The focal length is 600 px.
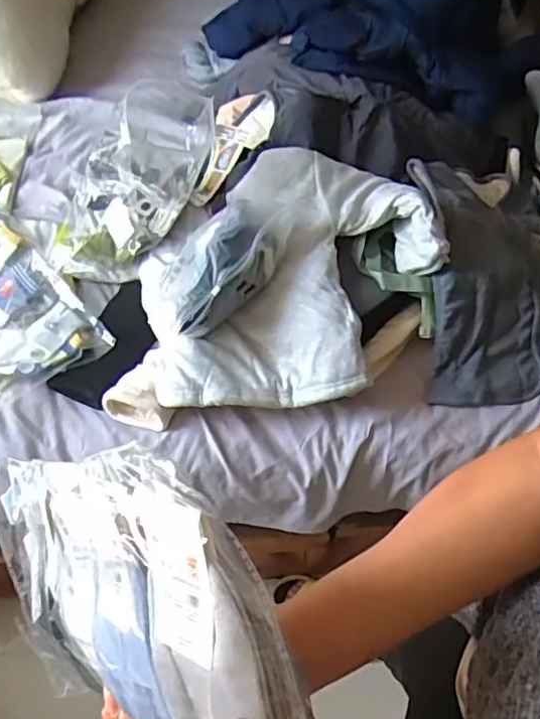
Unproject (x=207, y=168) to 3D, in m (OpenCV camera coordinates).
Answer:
(-0.099, -0.301, 1.003)

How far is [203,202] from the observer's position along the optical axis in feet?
3.200

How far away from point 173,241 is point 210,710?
81.8 cm

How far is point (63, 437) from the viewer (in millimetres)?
888

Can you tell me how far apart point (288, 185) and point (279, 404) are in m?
0.335

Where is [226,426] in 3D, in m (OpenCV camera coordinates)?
(-0.064, 0.101, 0.883)

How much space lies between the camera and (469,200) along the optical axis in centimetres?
100.3

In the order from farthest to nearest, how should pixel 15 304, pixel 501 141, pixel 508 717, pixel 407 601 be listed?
1. pixel 501 141
2. pixel 15 304
3. pixel 407 601
4. pixel 508 717

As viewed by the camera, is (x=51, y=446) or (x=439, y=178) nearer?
(x=51, y=446)

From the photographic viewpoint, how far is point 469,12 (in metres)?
1.281

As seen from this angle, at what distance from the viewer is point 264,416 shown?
88.3 centimetres

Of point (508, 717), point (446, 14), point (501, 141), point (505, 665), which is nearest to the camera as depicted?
point (508, 717)

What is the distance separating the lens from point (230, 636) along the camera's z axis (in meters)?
0.231

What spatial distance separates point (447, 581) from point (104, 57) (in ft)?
5.046

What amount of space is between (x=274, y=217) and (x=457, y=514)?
623 millimetres

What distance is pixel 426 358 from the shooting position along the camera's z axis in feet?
2.976

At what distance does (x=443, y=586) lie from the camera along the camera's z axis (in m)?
0.342

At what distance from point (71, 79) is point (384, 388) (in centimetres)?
108.4

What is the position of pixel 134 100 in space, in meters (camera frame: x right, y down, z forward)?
(-0.272, -0.519, 1.292)

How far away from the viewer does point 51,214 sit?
1117 millimetres

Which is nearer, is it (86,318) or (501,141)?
(86,318)

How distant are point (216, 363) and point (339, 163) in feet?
1.215
